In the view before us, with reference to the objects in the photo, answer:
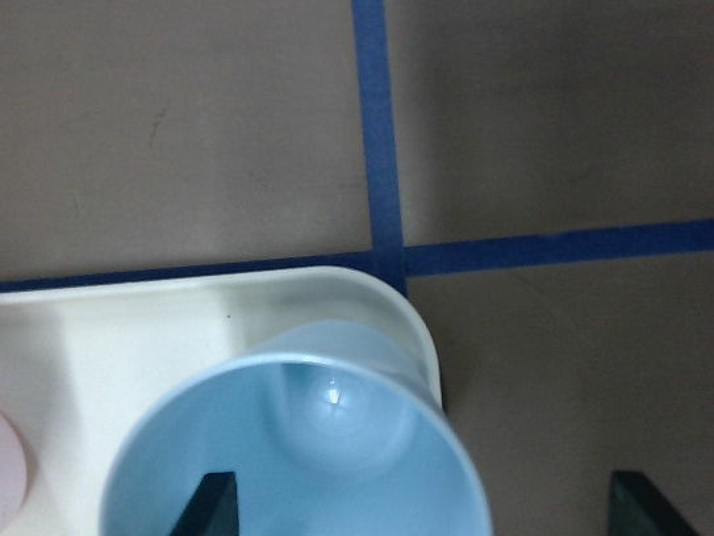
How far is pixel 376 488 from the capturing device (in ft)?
0.618

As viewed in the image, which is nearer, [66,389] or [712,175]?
[712,175]

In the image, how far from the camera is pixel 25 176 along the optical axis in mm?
198

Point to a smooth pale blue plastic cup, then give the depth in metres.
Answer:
[300, 473], 0.193 metres

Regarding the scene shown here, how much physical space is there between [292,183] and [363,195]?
0.023 meters

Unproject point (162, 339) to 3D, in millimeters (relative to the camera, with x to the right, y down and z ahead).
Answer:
(-63, 23, 200)

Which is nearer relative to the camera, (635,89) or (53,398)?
(635,89)

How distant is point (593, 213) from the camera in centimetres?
18.8

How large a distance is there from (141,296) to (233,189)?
45 mm

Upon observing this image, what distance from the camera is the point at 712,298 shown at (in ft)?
0.618

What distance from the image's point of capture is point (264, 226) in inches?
7.67

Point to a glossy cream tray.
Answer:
(91, 340)

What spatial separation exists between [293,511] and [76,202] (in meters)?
0.117

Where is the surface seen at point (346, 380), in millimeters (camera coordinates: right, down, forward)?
(-3, 36, 196)

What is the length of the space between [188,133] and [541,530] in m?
0.173

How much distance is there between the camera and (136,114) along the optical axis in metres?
0.193

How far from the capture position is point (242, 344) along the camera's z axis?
0.650 feet

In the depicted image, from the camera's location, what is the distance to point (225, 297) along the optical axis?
19.6 cm
